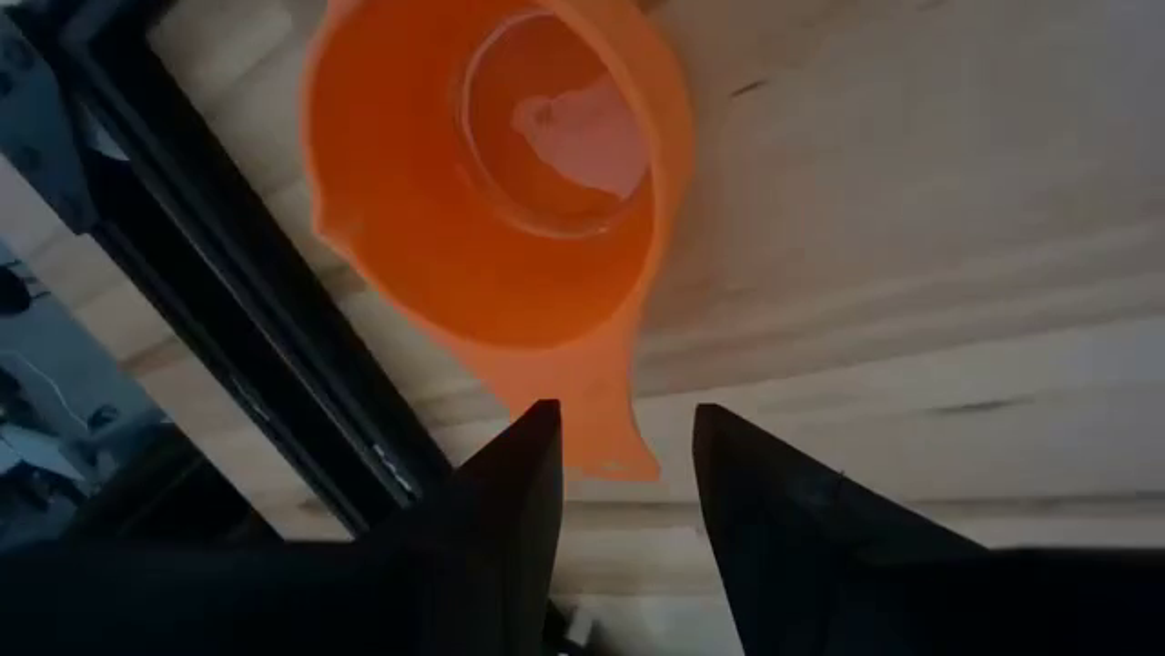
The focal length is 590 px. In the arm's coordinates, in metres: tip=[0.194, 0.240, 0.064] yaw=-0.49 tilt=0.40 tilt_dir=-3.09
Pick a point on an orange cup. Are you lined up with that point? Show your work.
Orange cup: pixel (499, 115)
Spot straight below the gripper: (713, 268)
Offset right in the picture ~ -0.064 m
Offset up in the picture ~ 0.039 m
Picture right, in the arm's axes = (cos(yaw), sin(yaw)) = (cos(-0.49), sin(-0.49)) = (0.882, -0.471)
Picture up, in the arm's axes = (-sin(yaw), cos(yaw)) = (0.471, 0.882)
Move = offset right * picture right + offset up * picture up = -0.064 * (0.882, -0.471) + 0.039 * (0.471, 0.882) = (-0.038, 0.065) m
New position = tip + move = (0.194, 0.240) + (-0.038, 0.065) = (0.156, 0.305) m
Distance to move = sqrt((-0.038)**2 + 0.065**2) = 0.075 m
Lined up (within 0.02 m)? 0.075 >= 0.02, so no
